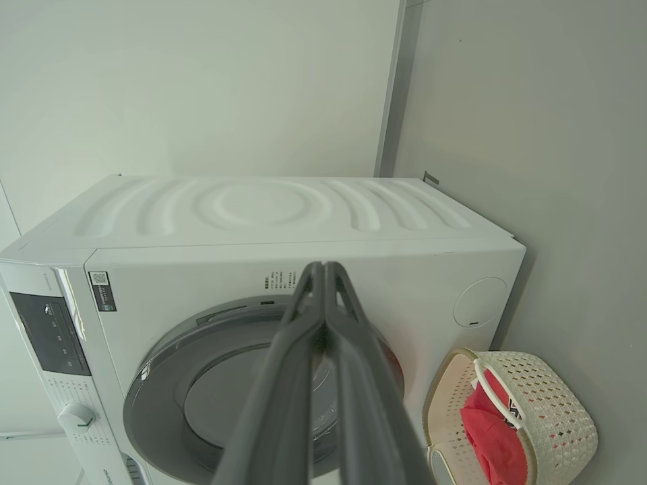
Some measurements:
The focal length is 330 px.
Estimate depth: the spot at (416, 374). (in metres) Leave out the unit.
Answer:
0.573
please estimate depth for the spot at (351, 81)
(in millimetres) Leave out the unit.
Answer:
989
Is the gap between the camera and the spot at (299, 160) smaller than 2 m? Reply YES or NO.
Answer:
YES
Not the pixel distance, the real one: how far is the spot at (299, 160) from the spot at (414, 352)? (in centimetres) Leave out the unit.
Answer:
69.5
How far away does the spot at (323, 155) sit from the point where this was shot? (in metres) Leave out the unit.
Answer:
1.047
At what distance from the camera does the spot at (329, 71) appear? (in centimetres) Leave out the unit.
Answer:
96.6
